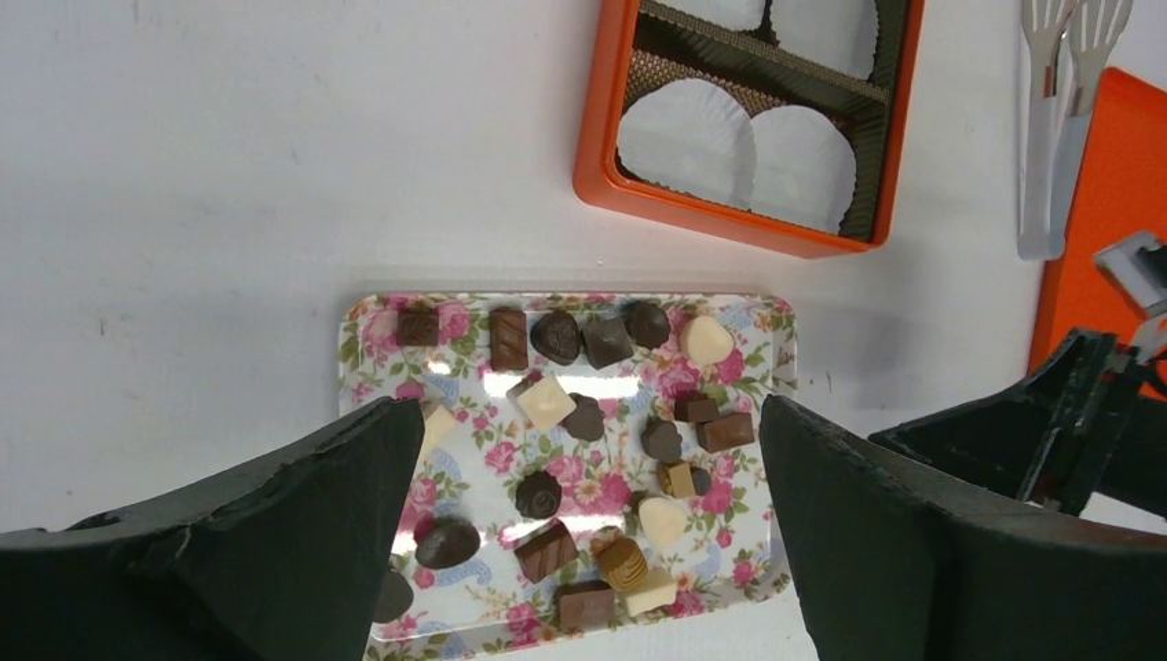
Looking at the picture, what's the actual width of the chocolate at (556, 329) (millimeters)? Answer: 29 millimeters
